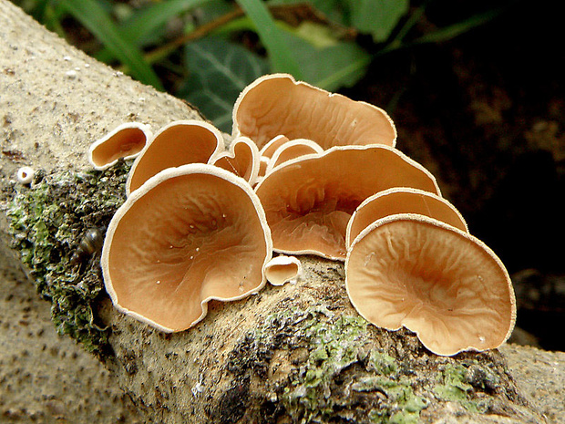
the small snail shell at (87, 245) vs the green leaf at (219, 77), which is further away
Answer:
the green leaf
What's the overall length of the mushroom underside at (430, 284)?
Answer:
0.026 m
